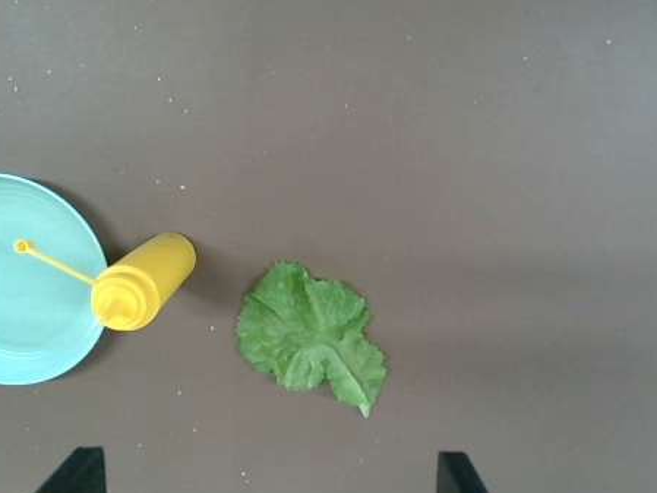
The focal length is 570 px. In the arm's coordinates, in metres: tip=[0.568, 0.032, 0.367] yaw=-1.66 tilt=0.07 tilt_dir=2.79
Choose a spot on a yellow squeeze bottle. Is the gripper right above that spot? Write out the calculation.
Yellow squeeze bottle: at (132, 288)
Going straight down, the gripper lands at: (305, 251)
Offset right in the picture ≈ -0.114 m
Offset up in the picture ≈ 0.001 m
Picture right, in the arm's axes = (cos(yaw), sin(yaw)) = (cos(-1.66), sin(-1.66)) = (-0.089, -0.996)
Picture up, in the arm's axes = (-sin(yaw), cos(yaw)) = (0.996, -0.089)
Move = offset right * picture right + offset up * picture up = -0.114 * (-0.089, -0.996) + 0.001 * (0.996, -0.089) = (0.011, 0.113) m
New position = tip + move = (0.568, 0.032) + (0.011, 0.113) = (0.579, 0.145) m
Distance to move = sqrt(0.011^2 + 0.113^2) = 0.114 m
Lined up (within 0.02 m)? 0.114 >= 0.02, so no
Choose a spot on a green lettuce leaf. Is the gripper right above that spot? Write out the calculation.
Green lettuce leaf: at (299, 328)
Going straight down, the gripper lands at: (305, 251)
Offset right in the picture ≈ -0.007 m
Offset up in the picture ≈ -0.072 m
Picture right, in the arm's axes = (cos(yaw), sin(yaw)) = (cos(-1.66), sin(-1.66)) = (-0.089, -0.996)
Picture up, in the arm's axes = (-sin(yaw), cos(yaw)) = (0.996, -0.089)
Move = offset right * picture right + offset up * picture up = -0.007 * (-0.089, -0.996) + (-0.072) * (0.996, -0.089) = (-0.071, 0.013) m
New position = tip + move = (0.568, 0.032) + (-0.071, 0.013) = (0.497, 0.045) m
Distance to move = sqrt((-0.071)^2 + 0.013^2) = 0.072 m
Lined up (within 0.02 m)? 0.072 >= 0.02, so no
